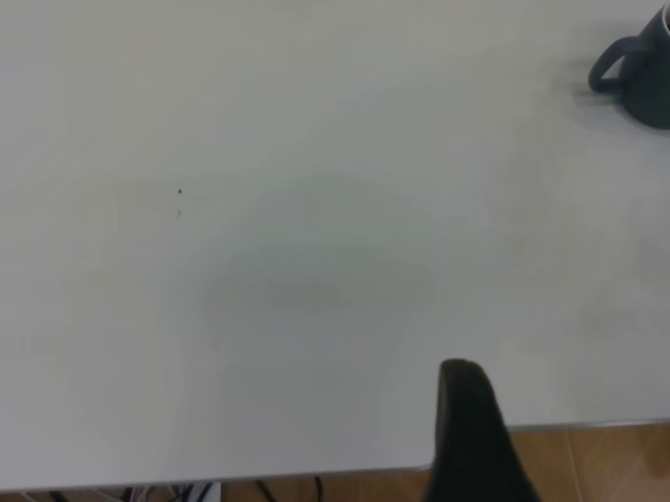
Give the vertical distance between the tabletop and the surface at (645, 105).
Around 0.019 metres.
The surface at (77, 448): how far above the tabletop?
Around 0.000 metres.
